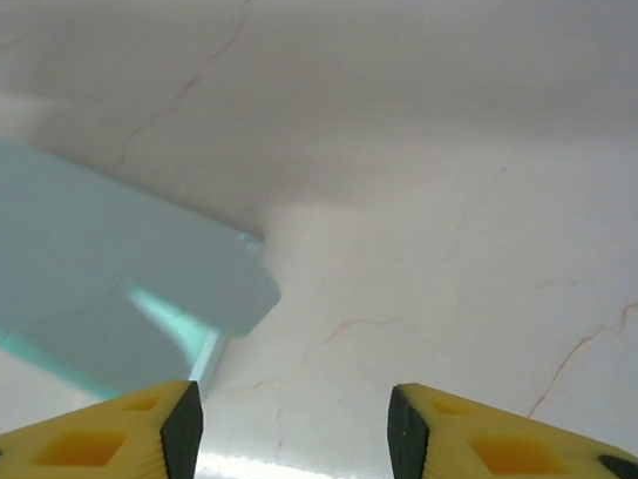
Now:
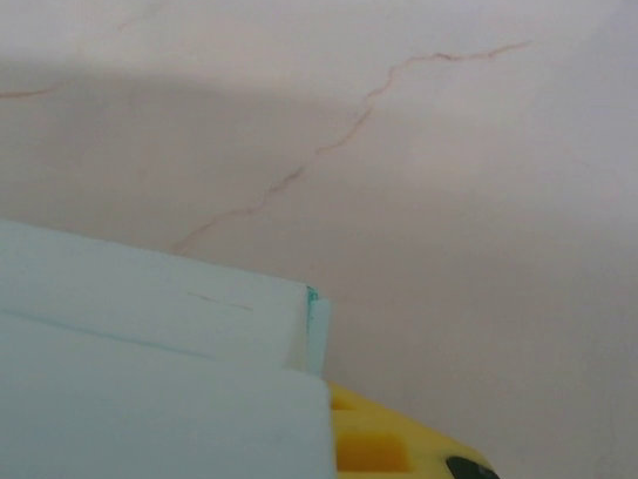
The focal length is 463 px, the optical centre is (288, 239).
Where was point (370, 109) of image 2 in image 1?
[245, 15]
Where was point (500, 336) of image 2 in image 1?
[337, 182]
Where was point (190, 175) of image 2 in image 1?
[122, 92]
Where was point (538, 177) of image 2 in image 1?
[377, 54]
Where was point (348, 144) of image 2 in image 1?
[230, 49]
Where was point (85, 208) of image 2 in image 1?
[60, 127]
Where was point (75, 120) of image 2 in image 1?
[41, 61]
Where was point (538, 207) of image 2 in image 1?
[374, 79]
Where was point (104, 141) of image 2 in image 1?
[63, 75]
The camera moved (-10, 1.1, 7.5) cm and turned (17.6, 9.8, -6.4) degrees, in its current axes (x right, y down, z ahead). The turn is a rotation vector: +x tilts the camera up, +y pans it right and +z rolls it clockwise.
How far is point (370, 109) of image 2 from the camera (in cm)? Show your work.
In image 1: (245, 15)
Lens distortion: small
With the camera's turn undone = (245, 15) rotated by (-17.6, -9.8, 6.4) degrees = (187, 161)
Parallax in x = 187 - 370 = -183 px
Pixels from centre = 187 - 288 = -101 px
Depth = (focal length · move right - pixels from centre · move ahead) / parallax = (463 · (-10) - (-101) · 7.5) / (-183) = (-4630 - (-757.5)) / (-183) = -3872.5 / (-183) = 21.2 cm
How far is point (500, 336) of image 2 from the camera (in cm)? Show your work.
In image 1: (337, 182)
Lens distortion: small
With the camera's turn undone = (337, 182) rotated by (-17.6, -9.8, 6.4) degrees = (255, 327)
Parallax in x = 255 - 500 = -245 px
Pixels from centre = 255 - 288 = -33 px
Depth = (focal length · move right - pixels from centre · move ahead) / parallax = (463 · (-10) - (-33) · 7.5) / (-245) = (-4630 - (-247.5)) / (-245) = -4382.5 / (-245) = 17.9 cm
